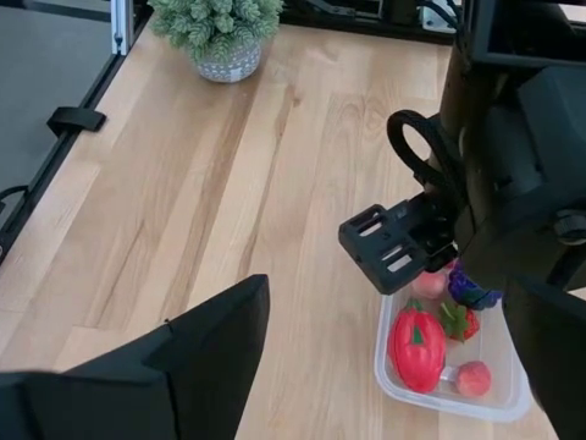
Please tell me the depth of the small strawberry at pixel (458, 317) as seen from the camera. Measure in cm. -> 34.1 centimetres
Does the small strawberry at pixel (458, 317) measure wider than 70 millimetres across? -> no
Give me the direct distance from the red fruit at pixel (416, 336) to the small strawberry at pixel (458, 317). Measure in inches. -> 1.9 inches
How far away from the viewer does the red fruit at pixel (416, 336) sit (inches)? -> 12.4 inches
